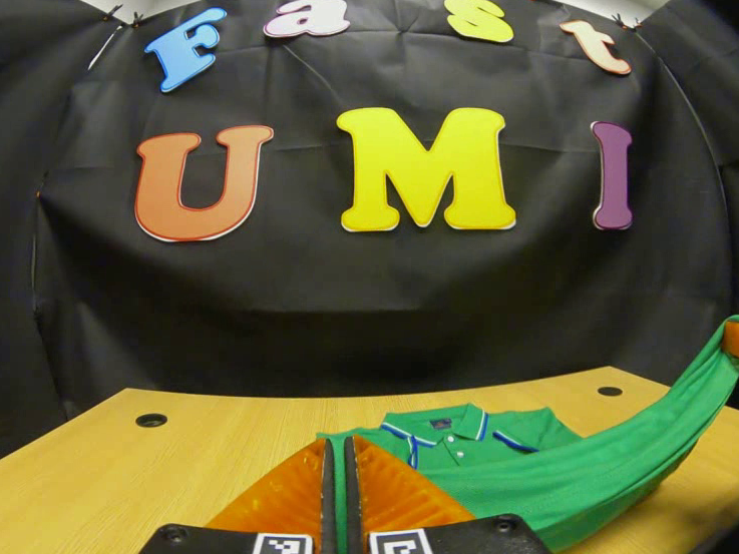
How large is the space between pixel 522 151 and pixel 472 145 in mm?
120

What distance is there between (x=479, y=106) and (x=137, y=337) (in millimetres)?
967

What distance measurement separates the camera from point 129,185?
1.856ft

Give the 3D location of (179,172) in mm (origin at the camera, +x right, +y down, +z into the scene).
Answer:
(-406, -274, 585)

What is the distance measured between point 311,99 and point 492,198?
1.536ft

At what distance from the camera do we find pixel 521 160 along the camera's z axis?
2.020ft

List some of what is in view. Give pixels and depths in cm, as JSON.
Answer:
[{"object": "wooden table", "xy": [105, 486], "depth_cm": 19.3}]

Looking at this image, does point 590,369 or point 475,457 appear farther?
point 590,369

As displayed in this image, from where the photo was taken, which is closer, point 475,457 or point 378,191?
point 475,457

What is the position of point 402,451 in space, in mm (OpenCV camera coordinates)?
(45, 242, 341)

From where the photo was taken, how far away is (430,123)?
2.047 feet

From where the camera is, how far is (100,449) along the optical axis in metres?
0.26

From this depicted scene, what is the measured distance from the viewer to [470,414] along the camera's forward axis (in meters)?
0.44

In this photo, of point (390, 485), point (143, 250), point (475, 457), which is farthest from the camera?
point (143, 250)

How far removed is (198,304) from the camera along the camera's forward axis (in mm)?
578

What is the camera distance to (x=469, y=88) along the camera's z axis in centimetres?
61.7

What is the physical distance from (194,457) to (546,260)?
75.9 cm

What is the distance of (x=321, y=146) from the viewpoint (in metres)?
0.62
